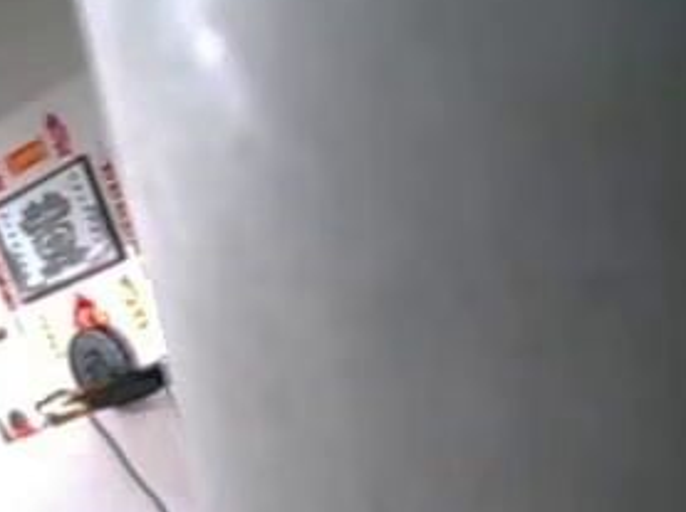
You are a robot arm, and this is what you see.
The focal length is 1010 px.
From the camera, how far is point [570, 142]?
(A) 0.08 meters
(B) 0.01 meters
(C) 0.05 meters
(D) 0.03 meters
C

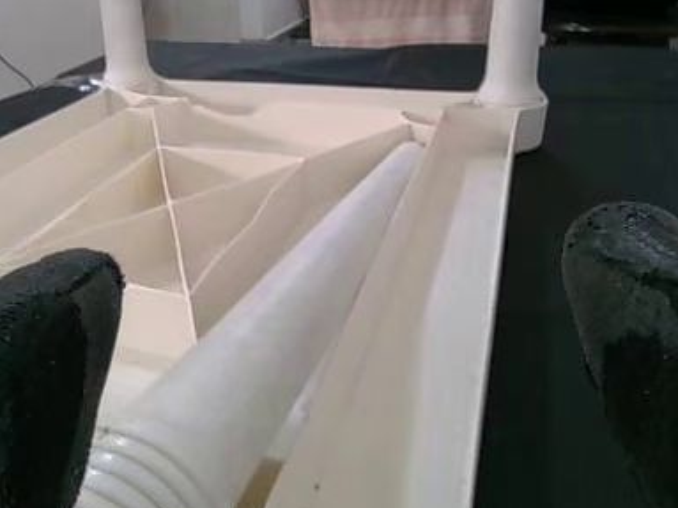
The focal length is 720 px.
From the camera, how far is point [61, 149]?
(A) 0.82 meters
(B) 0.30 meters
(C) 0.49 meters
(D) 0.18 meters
C

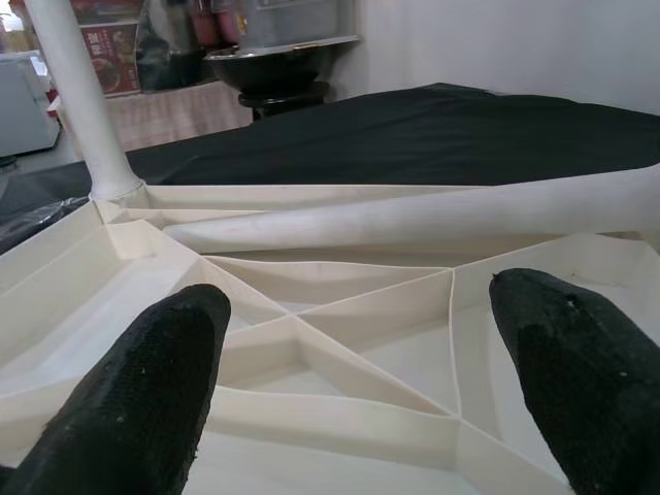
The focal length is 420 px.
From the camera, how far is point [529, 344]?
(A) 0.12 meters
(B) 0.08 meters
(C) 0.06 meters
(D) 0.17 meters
B

